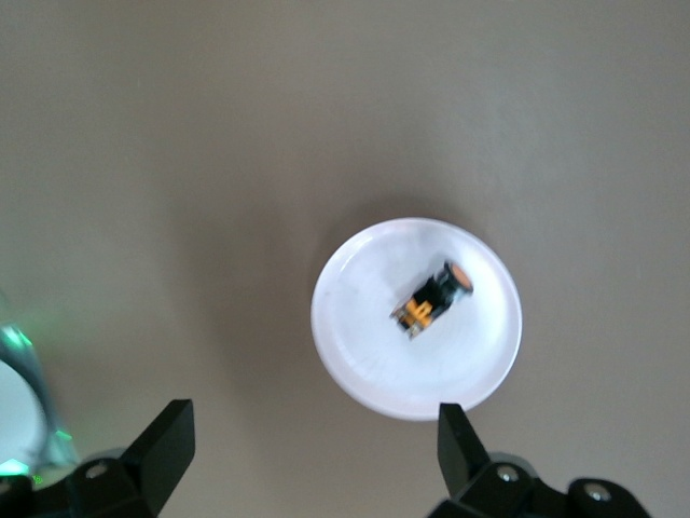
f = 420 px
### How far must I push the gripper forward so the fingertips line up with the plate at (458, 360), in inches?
8.3 in.

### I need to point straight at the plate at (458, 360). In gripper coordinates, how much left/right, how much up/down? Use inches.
Right by 4.5 in, then down by 2.2 in.

